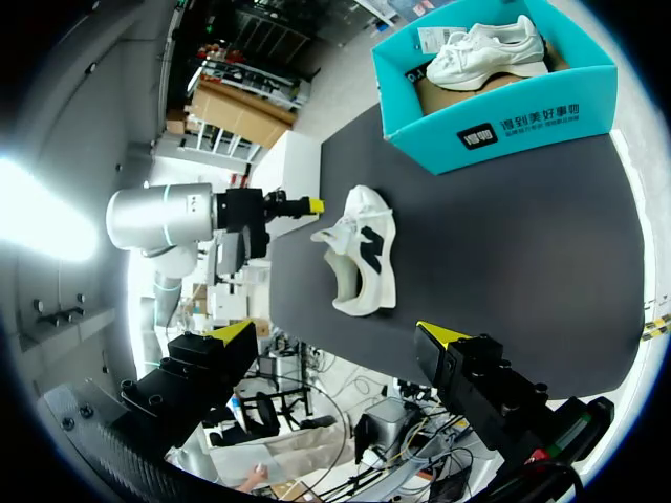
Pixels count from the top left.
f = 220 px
- The spot at [282, 215] is how far from the spot at [336, 332]?
A: 0.226 m
B: 0.366 m
C: 0.139 m
- B
- is the spot at [304, 422] further away than 0.9 m from cam
A: Yes
B: No
- A
- Of the two, the spot at [234, 340] and the spot at [441, 230], which one is farther back?
A: the spot at [441, 230]
B: the spot at [234, 340]
- A
- Looking at this photo, what's the depth of the spot at [488, 266]?
A: 0.298 m
B: 0.148 m
C: 0.210 m
- A
- Estimate how far from the lens the spot at [411, 377] is.
A: 0.119 m
B: 0.375 m
C: 0.211 m
- B
